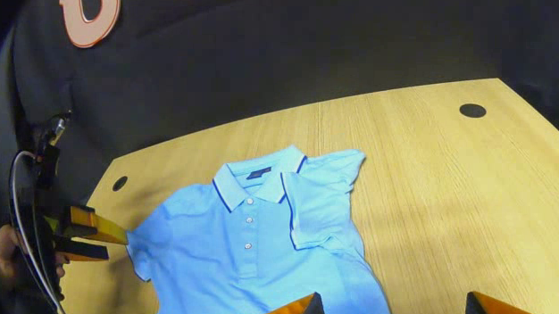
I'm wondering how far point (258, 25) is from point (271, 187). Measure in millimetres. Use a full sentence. The actual distance between point (271, 187) and point (258, 25) is close to 335mm.
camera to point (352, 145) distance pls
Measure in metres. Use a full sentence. Point (352, 145) is at a depth of 0.466m.
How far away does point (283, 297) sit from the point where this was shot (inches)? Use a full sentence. In camera coordinates, point (283, 297) has a depth of 11.1in.
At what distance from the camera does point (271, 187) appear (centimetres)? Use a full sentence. Point (271, 187) is at a depth of 44.2cm.
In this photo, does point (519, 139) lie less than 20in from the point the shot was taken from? yes
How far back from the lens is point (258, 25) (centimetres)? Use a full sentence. Point (258, 25) has a depth from the camera of 49.1cm.
